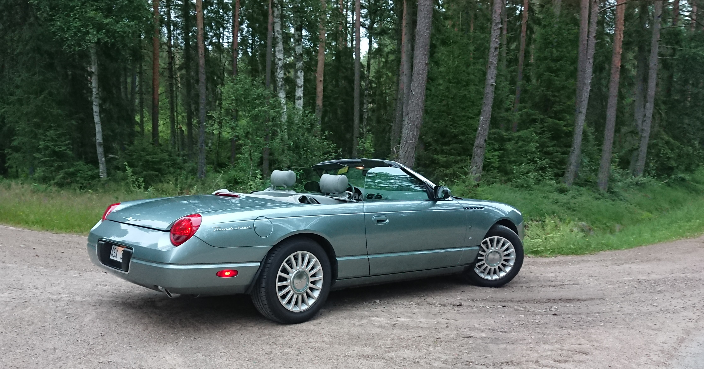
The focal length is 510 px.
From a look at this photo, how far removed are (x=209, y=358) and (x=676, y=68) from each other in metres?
39.4

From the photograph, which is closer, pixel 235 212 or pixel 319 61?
pixel 235 212

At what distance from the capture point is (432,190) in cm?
594

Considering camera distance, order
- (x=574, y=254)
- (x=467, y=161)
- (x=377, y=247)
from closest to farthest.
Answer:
1. (x=377, y=247)
2. (x=574, y=254)
3. (x=467, y=161)

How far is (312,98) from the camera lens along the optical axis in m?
35.4

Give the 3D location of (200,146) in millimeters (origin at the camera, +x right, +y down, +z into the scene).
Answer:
(-7245, -1807, 24203)

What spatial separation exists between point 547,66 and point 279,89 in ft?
50.3

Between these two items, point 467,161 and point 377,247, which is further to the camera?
point 467,161

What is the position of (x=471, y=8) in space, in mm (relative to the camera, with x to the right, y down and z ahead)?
(7035, -10317, 29688)

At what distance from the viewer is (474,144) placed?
56.6ft

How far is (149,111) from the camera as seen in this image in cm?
4216

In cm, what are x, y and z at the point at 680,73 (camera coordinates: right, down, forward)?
(2233, -756, 3444)

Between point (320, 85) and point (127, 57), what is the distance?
898 cm

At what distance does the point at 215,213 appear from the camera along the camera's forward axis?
4.27m

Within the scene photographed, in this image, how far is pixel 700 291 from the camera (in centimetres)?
632

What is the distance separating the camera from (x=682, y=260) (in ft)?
28.7

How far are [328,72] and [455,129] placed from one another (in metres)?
15.0

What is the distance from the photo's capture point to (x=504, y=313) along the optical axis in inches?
202

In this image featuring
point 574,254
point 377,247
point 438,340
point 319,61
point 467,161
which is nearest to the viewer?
point 438,340

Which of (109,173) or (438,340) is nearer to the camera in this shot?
(438,340)

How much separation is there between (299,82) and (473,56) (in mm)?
8439

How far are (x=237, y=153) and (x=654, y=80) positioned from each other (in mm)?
24123

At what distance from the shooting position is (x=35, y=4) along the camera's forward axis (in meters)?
19.3
